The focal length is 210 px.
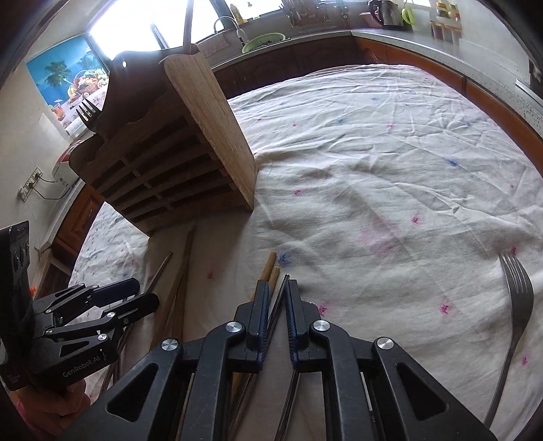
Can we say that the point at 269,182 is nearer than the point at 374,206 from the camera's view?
No

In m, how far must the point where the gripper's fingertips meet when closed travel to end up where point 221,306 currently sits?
0.042

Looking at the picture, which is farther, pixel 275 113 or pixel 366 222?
pixel 275 113

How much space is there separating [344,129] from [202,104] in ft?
0.496

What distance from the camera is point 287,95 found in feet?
1.005

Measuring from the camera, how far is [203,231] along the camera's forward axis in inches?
7.15

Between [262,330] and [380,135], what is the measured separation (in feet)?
0.660

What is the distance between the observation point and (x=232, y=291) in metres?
0.139

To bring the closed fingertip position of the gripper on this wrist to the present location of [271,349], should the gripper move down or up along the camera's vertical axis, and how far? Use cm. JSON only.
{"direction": "down", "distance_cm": 3.2}

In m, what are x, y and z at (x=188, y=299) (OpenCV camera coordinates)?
(-0.068, 0.051, 0.147)

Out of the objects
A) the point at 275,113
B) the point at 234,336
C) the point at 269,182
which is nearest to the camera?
the point at 234,336

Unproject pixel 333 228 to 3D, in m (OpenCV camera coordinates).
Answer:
(0.039, -0.003, 0.139)

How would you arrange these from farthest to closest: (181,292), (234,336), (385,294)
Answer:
1. (181,292)
2. (385,294)
3. (234,336)

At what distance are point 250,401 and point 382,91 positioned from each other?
1.244ft

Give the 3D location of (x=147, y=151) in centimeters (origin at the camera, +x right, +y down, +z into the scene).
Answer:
(-9.2, -5.8, 12.1)

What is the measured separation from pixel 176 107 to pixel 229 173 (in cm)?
6.3

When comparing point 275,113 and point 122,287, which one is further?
point 275,113

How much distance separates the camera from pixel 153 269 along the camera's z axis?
179 millimetres

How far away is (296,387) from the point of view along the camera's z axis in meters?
0.091

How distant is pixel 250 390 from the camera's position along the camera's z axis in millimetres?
97

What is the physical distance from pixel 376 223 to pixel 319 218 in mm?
41

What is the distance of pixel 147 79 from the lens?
0.272 ft

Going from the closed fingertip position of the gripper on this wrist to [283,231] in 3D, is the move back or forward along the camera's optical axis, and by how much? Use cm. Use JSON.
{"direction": "forward", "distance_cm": 2.3}

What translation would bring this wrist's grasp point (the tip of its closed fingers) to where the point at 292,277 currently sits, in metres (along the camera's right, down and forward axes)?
(0.009, -0.008, 0.001)

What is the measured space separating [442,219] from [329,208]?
8.6 cm

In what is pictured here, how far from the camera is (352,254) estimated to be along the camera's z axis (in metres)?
0.124

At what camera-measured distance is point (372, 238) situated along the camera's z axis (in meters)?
0.125
